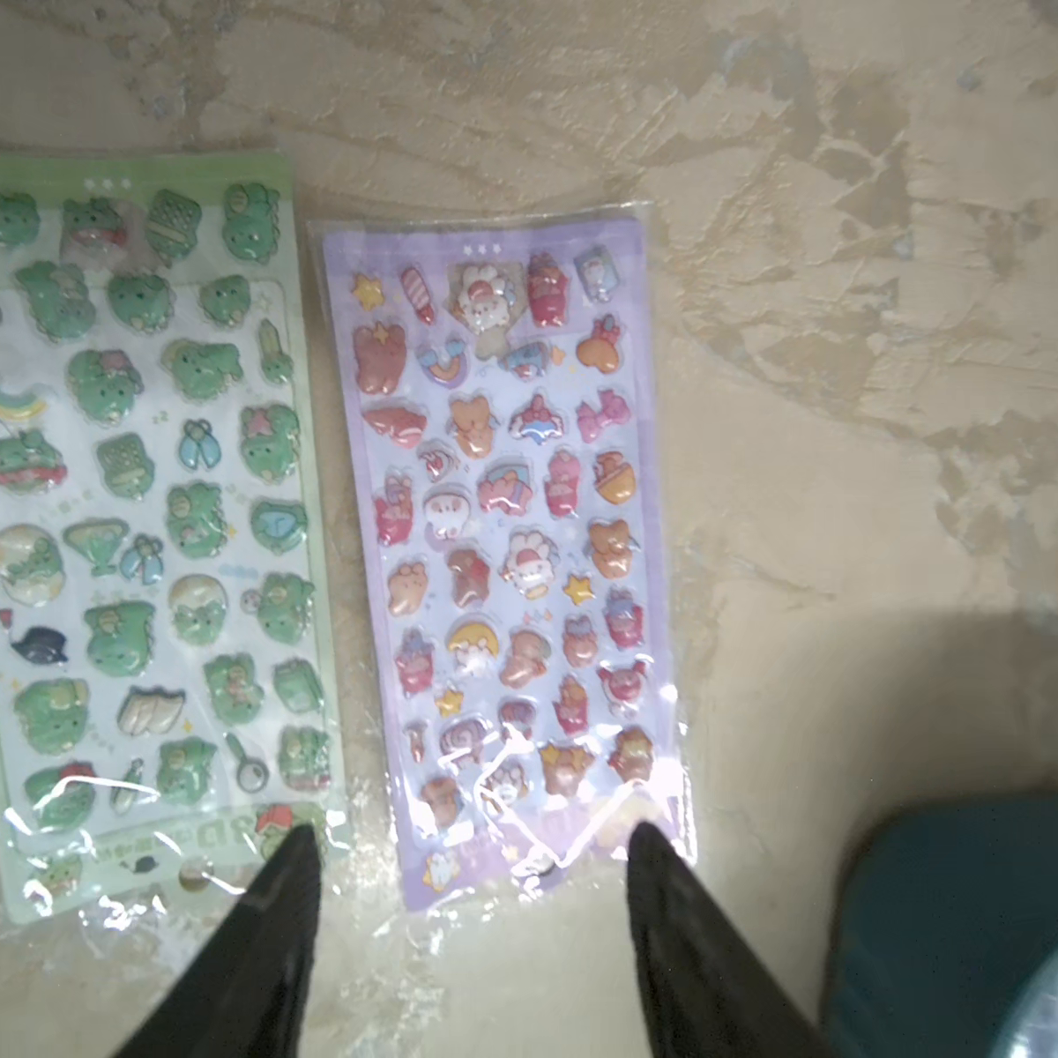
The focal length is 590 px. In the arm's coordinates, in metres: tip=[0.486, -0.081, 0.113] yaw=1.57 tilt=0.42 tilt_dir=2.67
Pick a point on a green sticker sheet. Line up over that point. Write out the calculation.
Green sticker sheet: at (96, 284)
Going straight down, the gripper lands at: (421, 663)
Error right in the picture ≈ -0.083 m
Error up in the picture ≈ 0.101 m
Picture right, in the arm's axes = (cos(yaw), sin(yaw)) = (cos(1.57), sin(1.57)) = (0.001, 1.000)
Picture up, in the arm's axes = (-sin(yaw), cos(yaw)) = (-1.000, 0.001)
Move = error right × picture right + error up × picture up = -0.083 × (0.001, 1.000) + 0.101 × (-1.000, 0.001) = (-0.101, -0.083) m
New position = tip + move = (0.486, -0.081) + (-0.101, -0.083) = (0.385, -0.164) m
Distance to move = √((-0.101)² + (-0.083)²) = 0.131 m
Lined up before moving (within 0.02 m)? 0.131 ≥ 0.02, so no
